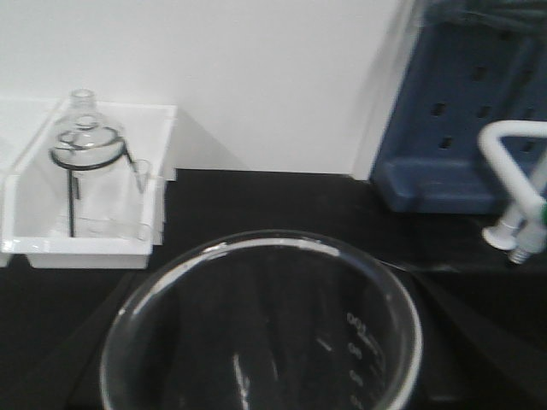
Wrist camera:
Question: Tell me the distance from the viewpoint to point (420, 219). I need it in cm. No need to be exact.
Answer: 64 centimetres

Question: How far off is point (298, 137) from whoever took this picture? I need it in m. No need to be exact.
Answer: 0.67 metres

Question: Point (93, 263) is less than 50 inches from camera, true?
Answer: Yep

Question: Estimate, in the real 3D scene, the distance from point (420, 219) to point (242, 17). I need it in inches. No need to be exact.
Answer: 15 inches

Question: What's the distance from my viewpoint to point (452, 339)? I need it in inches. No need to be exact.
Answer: 3 inches

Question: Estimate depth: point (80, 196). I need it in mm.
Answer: 592 millimetres

